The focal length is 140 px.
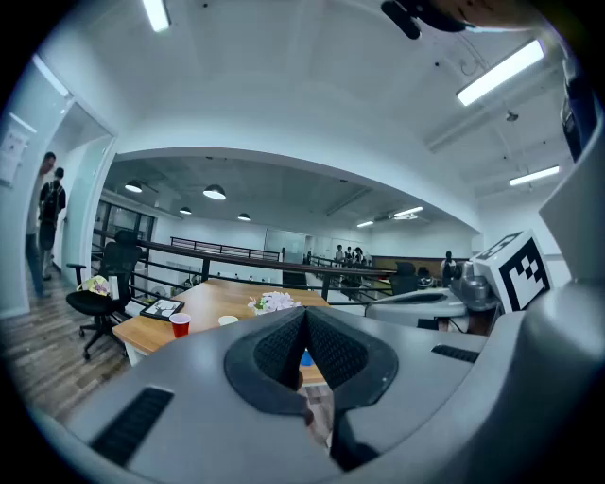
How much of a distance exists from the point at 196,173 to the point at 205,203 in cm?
192.1

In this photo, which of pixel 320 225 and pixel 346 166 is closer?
pixel 346 166

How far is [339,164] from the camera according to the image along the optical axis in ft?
5.236

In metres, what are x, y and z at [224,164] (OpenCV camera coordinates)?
(-2.334, -2.269, 3.610)

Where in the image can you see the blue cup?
[307, 358]

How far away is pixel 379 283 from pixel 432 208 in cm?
177.2

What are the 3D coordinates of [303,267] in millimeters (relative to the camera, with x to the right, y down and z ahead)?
(5, 288, 1465)

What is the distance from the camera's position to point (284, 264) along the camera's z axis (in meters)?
1.451

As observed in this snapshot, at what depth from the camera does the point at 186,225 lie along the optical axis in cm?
548.9

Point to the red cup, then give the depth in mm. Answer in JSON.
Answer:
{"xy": [181, 326], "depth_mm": 352}

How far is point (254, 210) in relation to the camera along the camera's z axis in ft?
19.322

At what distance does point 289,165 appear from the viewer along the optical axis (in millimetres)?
1642

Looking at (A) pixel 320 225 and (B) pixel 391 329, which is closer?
(B) pixel 391 329

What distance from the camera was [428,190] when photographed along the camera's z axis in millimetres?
1952

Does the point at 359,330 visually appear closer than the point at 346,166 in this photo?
Yes

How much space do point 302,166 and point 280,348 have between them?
1.839 metres

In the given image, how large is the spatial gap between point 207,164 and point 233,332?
502.5cm

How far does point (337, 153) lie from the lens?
1601 millimetres

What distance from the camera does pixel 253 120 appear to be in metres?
1.421
